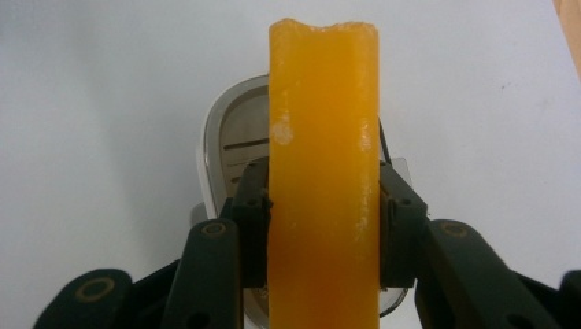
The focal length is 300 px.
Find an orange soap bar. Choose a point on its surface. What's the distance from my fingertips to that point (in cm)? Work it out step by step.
Where the fingertips would meet: at (313, 181), depth ≈ 11.2 cm
Orange soap bar: at (324, 167), depth ≈ 8.0 cm
Forward = object depth − fingertip depth = 8.0 − 11.2 = -3.2 cm
Right of the fingertips ≈ 0.0 cm
Down from the fingertips ≈ -0.6 cm
Distance = √(forward² + right² + down²) = √((-3.2)² + 0.0² + (-0.6)²) = 3.3 cm
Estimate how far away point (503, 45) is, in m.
0.196
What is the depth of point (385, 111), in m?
0.191
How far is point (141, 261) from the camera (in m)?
0.180
